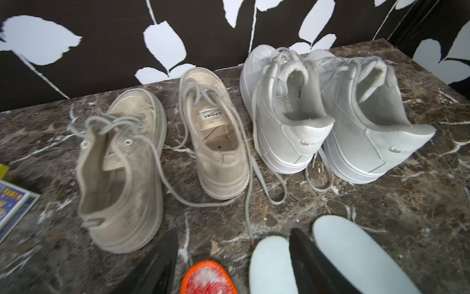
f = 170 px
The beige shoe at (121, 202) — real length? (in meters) 0.224 meters end to end.
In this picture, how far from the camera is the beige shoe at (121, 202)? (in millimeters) Maybe 171 millimeters.
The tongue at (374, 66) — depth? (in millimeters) I'd estimate 215 millimeters.
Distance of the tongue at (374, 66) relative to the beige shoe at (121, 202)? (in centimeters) Looks like 34.0 centimeters.
